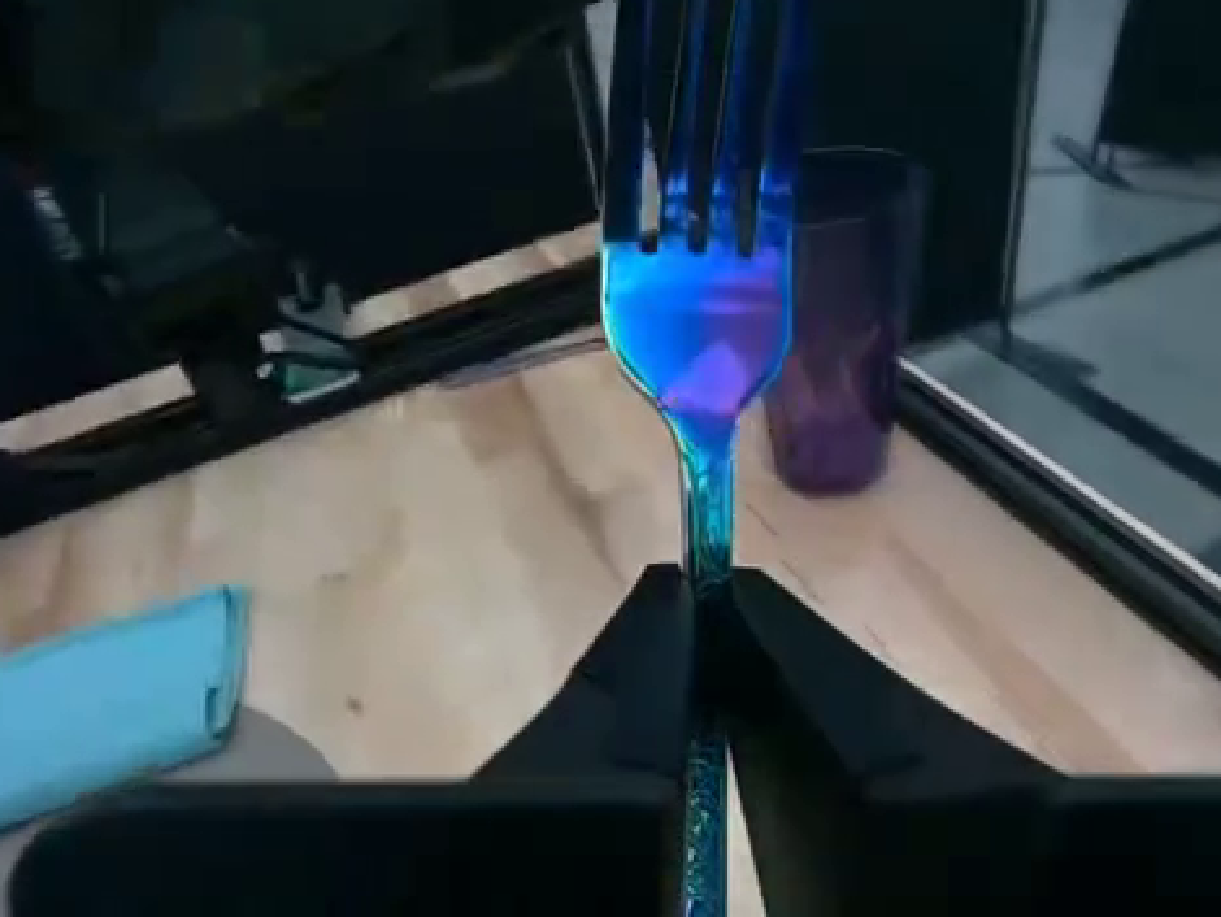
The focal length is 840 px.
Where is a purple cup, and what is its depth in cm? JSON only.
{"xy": [832, 396], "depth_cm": 40.2}
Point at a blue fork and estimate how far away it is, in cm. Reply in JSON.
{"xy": [694, 279], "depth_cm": 10.1}
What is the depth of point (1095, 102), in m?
2.62
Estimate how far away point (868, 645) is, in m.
0.36
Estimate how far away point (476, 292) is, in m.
0.73
